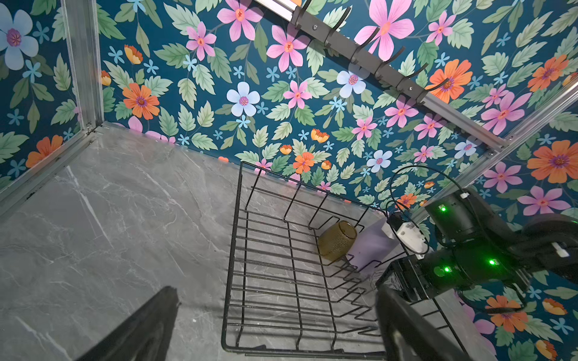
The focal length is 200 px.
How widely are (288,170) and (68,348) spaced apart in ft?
1.947

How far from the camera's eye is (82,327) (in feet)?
0.862

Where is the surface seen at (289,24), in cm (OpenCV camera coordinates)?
(2.8, -33.9, 45.9)

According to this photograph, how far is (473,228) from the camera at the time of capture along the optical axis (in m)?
0.294

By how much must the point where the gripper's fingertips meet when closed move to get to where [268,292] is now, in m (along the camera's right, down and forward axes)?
(-0.017, 0.149, 0.299)

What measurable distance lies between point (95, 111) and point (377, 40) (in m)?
0.731

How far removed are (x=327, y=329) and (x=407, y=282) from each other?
0.579 feet

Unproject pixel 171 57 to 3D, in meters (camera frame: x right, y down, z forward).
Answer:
(-0.252, -0.281, 0.479)

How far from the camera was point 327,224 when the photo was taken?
0.629 metres

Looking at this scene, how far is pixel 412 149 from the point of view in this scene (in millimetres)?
694

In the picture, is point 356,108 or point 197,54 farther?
point 356,108

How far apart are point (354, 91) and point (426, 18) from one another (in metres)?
0.199

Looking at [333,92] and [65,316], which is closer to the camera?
[65,316]

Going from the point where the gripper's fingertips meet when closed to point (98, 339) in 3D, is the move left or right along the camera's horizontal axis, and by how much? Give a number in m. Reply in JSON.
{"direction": "left", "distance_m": 0.232}

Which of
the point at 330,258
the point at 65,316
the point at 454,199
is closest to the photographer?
the point at 65,316

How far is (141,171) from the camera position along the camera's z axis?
1.537 ft

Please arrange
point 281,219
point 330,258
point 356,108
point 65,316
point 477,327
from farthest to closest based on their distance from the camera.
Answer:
1. point 477,327
2. point 356,108
3. point 281,219
4. point 330,258
5. point 65,316

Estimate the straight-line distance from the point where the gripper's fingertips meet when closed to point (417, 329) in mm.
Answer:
55

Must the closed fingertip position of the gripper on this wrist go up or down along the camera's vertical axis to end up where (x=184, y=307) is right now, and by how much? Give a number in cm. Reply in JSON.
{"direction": "down", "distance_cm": 13.7}

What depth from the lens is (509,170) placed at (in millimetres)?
669

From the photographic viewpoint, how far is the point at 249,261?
16.37 inches

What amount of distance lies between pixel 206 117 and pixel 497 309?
1.019 m

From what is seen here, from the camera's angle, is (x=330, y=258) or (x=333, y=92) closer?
(x=330, y=258)

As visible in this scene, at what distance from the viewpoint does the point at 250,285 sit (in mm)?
396

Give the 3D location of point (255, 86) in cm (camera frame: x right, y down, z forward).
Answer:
(-5.9, -23.9, 53.4)

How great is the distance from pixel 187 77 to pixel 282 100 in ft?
0.817

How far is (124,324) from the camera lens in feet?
0.233
